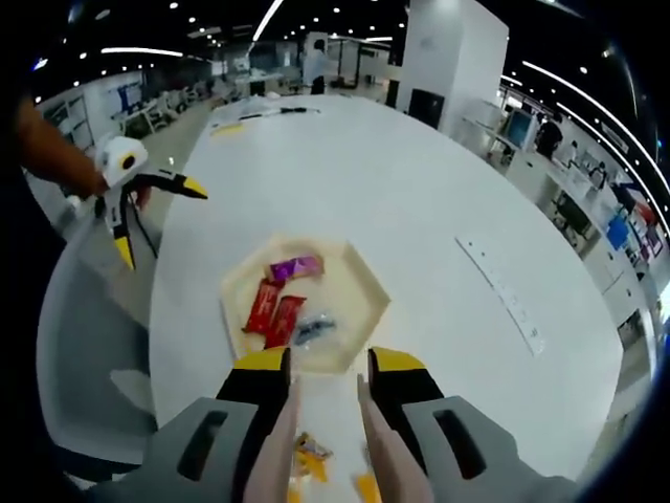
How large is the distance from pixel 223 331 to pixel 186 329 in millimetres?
60

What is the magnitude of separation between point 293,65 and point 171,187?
6.573m

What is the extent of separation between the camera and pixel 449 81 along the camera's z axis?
1737mm

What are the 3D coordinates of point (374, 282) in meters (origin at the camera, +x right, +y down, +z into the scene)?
(0.057, 0.039, 0.294)

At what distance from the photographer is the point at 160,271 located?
30.9 centimetres

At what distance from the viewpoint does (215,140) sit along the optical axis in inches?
28.00

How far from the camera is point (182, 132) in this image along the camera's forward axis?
3403mm

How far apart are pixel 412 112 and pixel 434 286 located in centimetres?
273.8

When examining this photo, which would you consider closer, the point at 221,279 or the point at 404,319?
the point at 404,319

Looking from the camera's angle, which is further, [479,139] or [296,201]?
[479,139]

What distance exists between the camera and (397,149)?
27.69 inches

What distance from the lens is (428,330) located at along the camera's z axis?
28.0 cm

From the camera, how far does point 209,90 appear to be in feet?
14.552

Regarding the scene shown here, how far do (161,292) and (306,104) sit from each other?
132.6 cm

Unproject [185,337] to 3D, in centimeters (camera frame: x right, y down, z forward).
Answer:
(-20.3, 11.8, 24.4)

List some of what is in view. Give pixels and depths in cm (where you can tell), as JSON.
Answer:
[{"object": "long white strip", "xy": [505, 296], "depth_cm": 31.9}, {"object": "grey mesh chair", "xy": [79, 314]}, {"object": "purple packet", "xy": [295, 268], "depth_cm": 31.1}, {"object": "beige hexagonal tray", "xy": [369, 275], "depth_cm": 30.3}]

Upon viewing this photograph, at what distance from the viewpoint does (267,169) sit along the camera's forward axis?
54.2 cm

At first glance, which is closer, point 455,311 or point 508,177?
point 455,311
